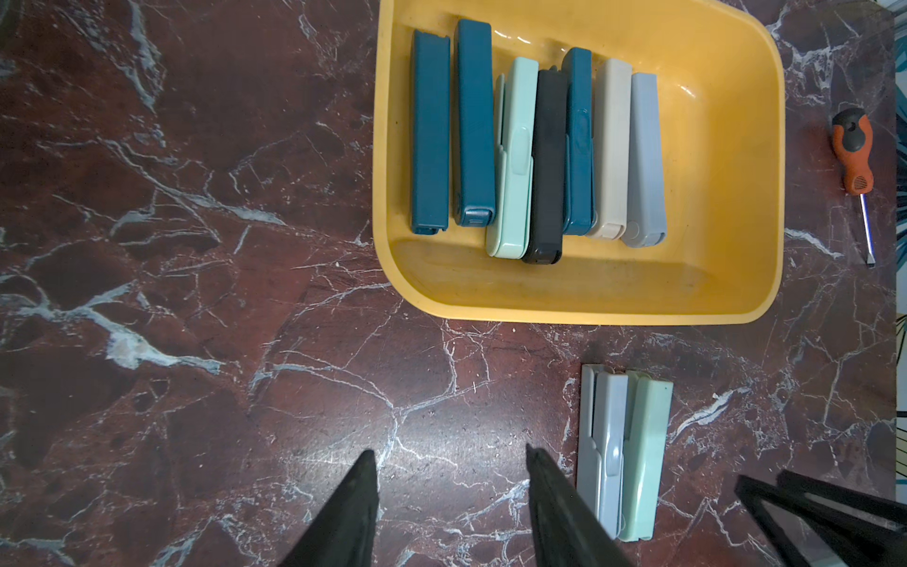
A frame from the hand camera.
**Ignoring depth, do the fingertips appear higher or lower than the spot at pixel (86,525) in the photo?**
Higher

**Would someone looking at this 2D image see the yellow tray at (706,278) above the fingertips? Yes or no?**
Yes

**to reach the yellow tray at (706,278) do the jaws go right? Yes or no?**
Yes

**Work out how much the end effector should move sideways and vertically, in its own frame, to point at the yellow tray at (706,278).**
263 mm to the right and 57 mm down

